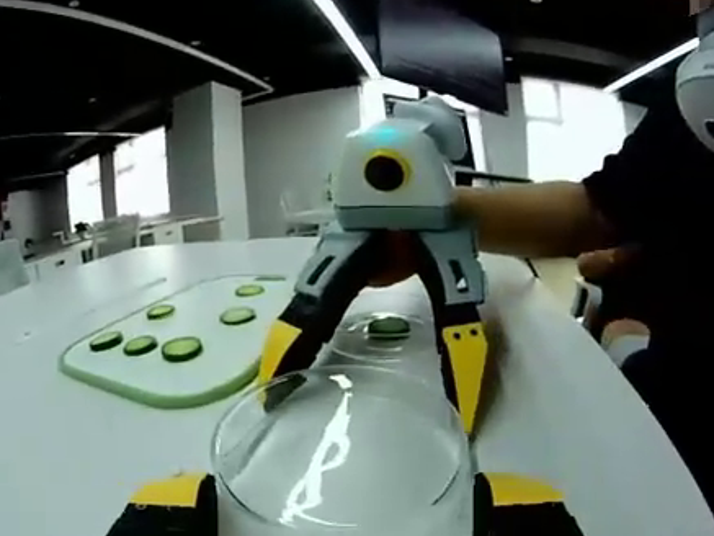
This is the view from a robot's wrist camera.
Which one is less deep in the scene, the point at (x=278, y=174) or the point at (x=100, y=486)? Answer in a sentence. In the depth comparison of the point at (x=278, y=174) and the point at (x=100, y=486), the closer one is the point at (x=100, y=486).
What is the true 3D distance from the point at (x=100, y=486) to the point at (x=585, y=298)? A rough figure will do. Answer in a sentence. Taking depth into account, the point at (x=100, y=486) and the point at (x=585, y=298) are 138 cm apart.
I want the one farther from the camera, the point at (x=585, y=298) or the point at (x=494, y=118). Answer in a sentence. Of the point at (x=585, y=298) and the point at (x=494, y=118), the one sitting further away is the point at (x=494, y=118).
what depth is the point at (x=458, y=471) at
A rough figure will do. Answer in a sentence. The depth of the point at (x=458, y=471) is 12 cm.
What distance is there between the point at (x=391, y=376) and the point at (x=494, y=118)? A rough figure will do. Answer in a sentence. The distance of the point at (x=391, y=376) from the point at (x=494, y=118) is about 507 cm.
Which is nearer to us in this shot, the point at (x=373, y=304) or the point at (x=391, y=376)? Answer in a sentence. Comparing the point at (x=373, y=304) and the point at (x=391, y=376), the smaller distance from the camera belongs to the point at (x=391, y=376).
